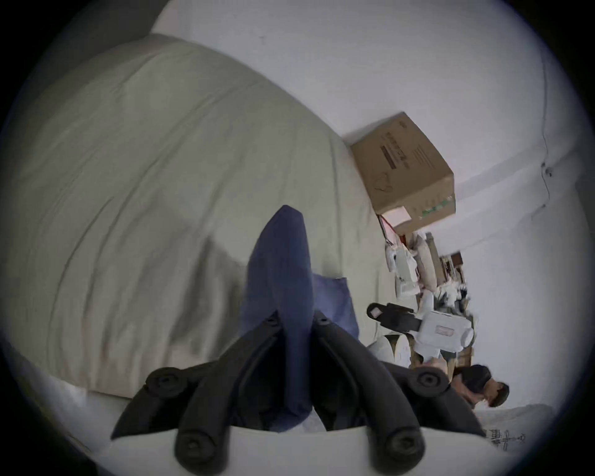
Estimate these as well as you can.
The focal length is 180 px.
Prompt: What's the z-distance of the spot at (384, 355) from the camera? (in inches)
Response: 17.3 inches

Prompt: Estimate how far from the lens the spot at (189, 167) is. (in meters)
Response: 0.249 meters

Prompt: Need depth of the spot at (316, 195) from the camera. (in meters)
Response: 0.497 meters

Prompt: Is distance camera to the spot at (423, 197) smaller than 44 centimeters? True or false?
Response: false

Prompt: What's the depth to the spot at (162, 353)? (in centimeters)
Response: 13.8 centimeters

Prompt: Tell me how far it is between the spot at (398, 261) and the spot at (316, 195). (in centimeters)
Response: 65.8 centimeters

